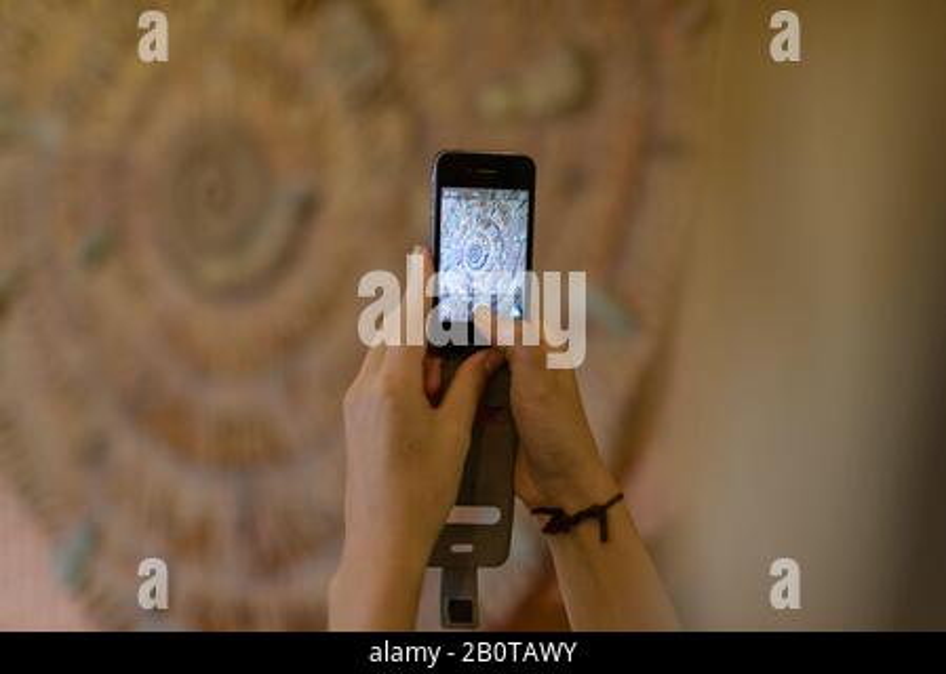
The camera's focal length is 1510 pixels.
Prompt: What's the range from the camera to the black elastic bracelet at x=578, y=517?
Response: I'd estimate 918 millimetres.

